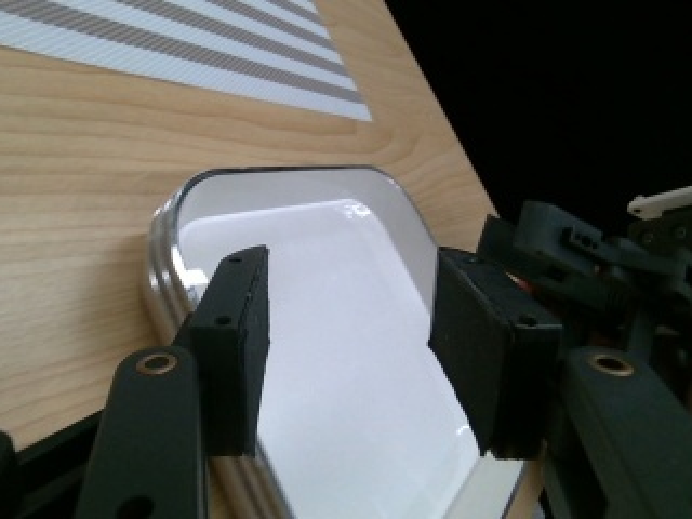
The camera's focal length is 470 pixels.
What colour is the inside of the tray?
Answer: White.
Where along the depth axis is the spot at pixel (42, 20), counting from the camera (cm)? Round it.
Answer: 15 centimeters.
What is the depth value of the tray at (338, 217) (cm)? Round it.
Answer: 23 centimeters.
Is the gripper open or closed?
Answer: It is open.
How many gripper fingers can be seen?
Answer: There are two gripper fingers.
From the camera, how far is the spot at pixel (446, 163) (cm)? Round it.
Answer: 42 centimeters.
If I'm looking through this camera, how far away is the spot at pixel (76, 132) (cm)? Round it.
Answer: 15 centimeters.
